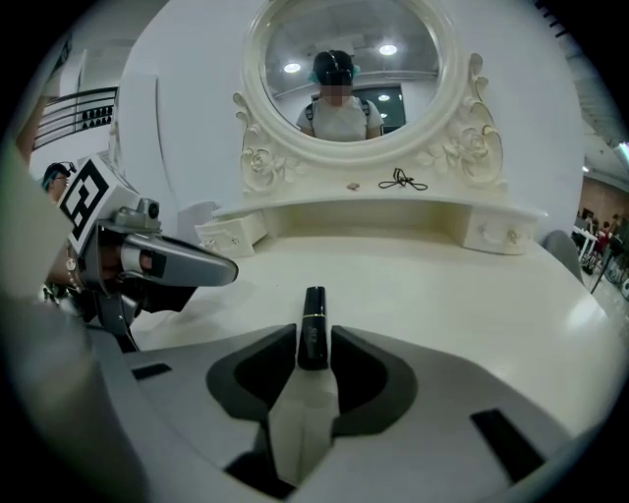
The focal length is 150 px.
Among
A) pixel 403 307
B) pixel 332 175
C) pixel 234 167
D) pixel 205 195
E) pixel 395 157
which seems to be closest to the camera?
pixel 403 307

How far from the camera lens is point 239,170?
44.0cm

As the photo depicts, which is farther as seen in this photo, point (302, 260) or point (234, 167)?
point (234, 167)

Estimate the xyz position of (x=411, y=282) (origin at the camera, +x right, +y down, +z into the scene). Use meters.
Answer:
(0.114, 0.036, 0.160)

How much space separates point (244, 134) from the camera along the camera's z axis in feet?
1.064

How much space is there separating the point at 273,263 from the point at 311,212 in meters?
0.179

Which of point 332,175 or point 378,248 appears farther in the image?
point 332,175

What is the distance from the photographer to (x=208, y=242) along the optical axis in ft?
0.890

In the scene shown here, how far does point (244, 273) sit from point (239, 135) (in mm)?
462

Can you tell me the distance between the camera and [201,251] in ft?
0.400

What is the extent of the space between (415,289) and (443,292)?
35mm

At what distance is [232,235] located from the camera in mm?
255

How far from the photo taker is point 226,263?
0.424 feet

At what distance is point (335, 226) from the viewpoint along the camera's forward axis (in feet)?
1.147

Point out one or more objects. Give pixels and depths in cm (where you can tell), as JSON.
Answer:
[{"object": "black makeup tube", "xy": [313, 307], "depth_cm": 12.4}, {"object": "mirror", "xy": [344, 70]}]

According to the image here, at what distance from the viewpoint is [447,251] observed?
7.72 inches

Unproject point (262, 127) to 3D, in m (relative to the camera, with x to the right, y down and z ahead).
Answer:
(-0.135, -0.316, 0.294)

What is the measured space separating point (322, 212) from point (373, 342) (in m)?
0.316
